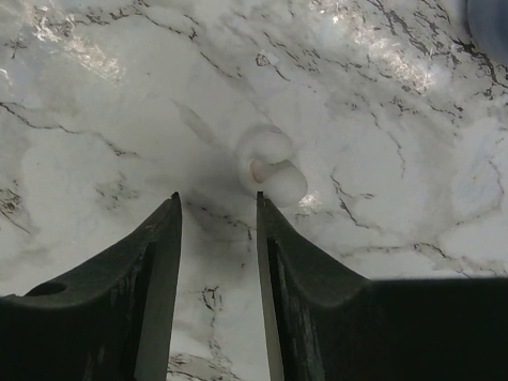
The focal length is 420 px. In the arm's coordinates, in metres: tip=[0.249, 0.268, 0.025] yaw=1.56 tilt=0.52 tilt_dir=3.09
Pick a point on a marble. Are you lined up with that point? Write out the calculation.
Marble: at (90, 46)
Going straight down, the gripper lands at: (218, 194)
Gap right in the picture ≈ -0.041 m
Gap up in the picture ≈ 0.056 m
Picture right, in the arm's axes = (cos(yaw), sin(yaw)) = (cos(1.56), sin(1.56)) = (0.011, 1.000)
Picture up, in the arm's axes = (-sin(yaw), cos(yaw)) = (-1.000, 0.011)
Move = gap right · picture right + gap up · picture up = -0.041 · (0.011, 1.000) + 0.056 · (-1.000, 0.011) = (-0.056, -0.040) m
Goal = tip + move = (0.249, 0.268) + (-0.056, -0.040) = (0.193, 0.228) m
Distance to move = √((-0.056)² + (-0.040)²) = 0.069 m
Lined up (within 0.02 m)? 0.069 ≥ 0.02, so no
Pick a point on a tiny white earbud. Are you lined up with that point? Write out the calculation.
Tiny white earbud: at (268, 172)
Going straight down, the gripper lands at: (218, 194)
Gap right in the picture ≈ 0.019 m
Gap up in the picture ≈ 0.008 m
Picture right, in the arm's axes = (cos(yaw), sin(yaw)) = (cos(1.56), sin(1.56)) = (0.011, 1.000)
Picture up, in the arm's axes = (-sin(yaw), cos(yaw)) = (-1.000, 0.011)
Move = gap right · picture right + gap up · picture up = 0.019 · (0.011, 1.000) + 0.008 · (-1.000, 0.011) = (-0.008, 0.019) m
Goal = tip + move = (0.249, 0.268) + (-0.008, 0.019) = (0.241, 0.287) m
Distance to move = √((-0.008)² + 0.019²) = 0.021 m
Lined up (within 0.02 m)? 0.021 ≥ 0.02, so no
